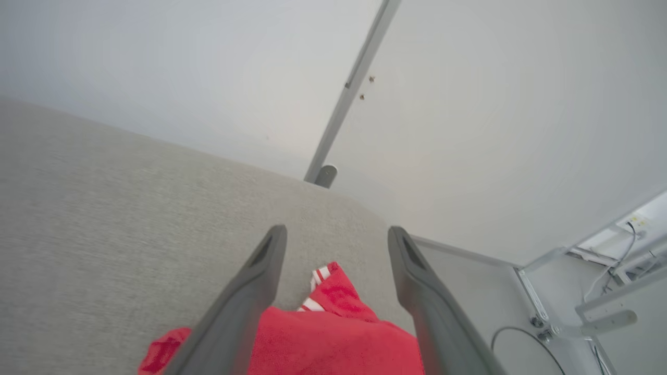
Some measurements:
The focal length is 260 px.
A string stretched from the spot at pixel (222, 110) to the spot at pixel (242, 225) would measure 10.8 in.
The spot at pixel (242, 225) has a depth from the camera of 11.9 in.
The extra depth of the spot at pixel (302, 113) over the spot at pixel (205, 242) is 9.2 in.
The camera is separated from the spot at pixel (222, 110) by 18.8 in.
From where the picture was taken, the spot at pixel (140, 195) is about 10.7 in away.
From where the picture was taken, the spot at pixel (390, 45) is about 18.5 in away.
